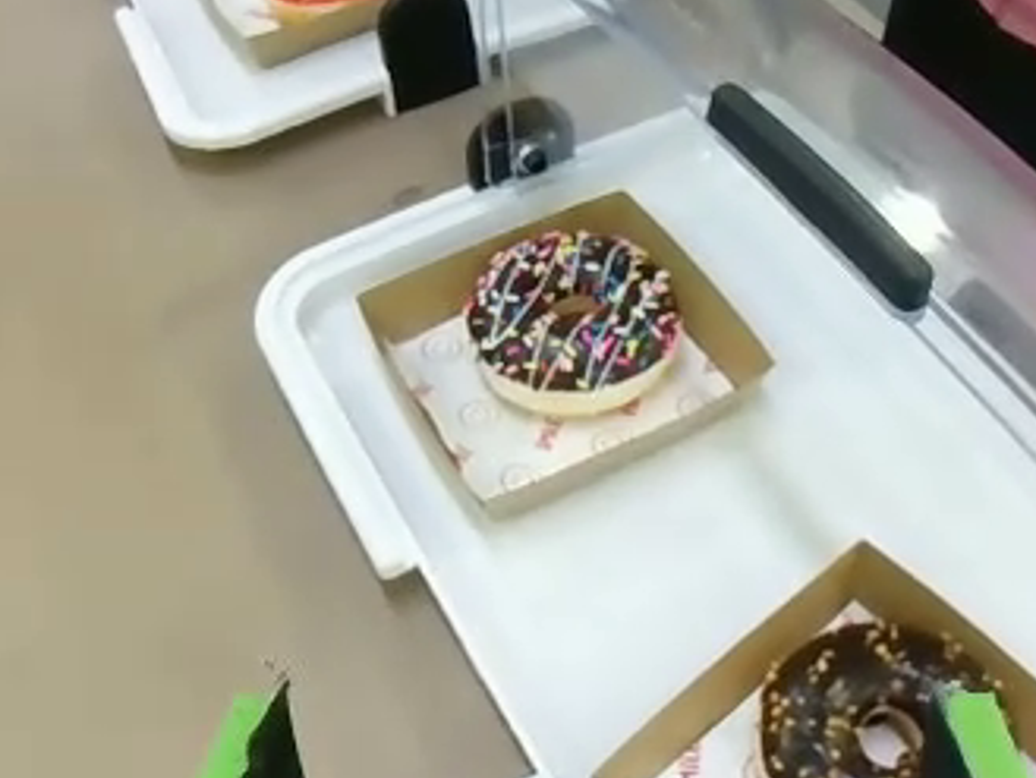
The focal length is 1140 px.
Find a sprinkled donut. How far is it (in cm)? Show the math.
Location: (574, 322)
Endpoints: (476, 349), (671, 297)
Span in the image = √((671 - 476)² + (349 - 297)²) = 202 px
True span ≈ 8.8 cm
Depth = focal length · true span / span in the image = 1140 · 8.8 / 202 = 49.7 cm
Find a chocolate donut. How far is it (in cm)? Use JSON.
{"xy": [848, 678], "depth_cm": 39.1}
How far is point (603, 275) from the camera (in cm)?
50.2
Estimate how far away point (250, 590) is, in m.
0.45
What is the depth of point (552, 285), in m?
0.50
